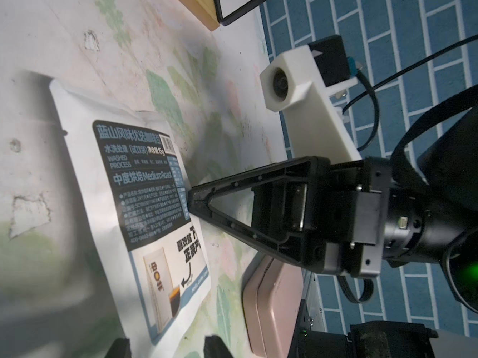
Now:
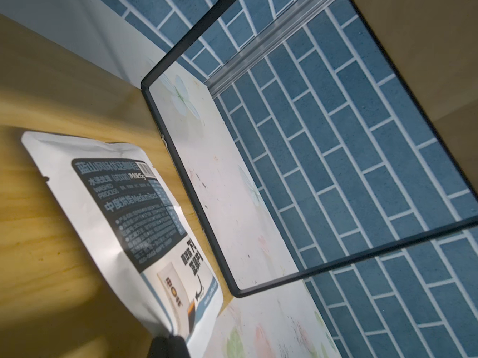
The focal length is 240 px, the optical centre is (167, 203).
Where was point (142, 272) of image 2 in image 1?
moved
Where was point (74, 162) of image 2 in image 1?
moved
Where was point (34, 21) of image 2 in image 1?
out of view
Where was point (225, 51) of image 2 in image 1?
out of view
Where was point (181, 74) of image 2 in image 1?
out of view
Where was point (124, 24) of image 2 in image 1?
out of view
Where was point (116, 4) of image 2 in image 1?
out of view
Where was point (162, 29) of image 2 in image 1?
out of view
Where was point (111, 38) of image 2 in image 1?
out of view
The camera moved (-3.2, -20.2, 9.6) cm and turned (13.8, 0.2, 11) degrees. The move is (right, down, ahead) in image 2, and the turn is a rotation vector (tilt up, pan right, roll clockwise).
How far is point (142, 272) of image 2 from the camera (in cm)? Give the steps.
Same point in image 1: it moved, so can't triangulate
Estimated depth: about 9.4 cm
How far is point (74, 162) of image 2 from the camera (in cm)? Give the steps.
Same point in image 1: it moved, so can't triangulate
Estimated depth: about 9.9 cm
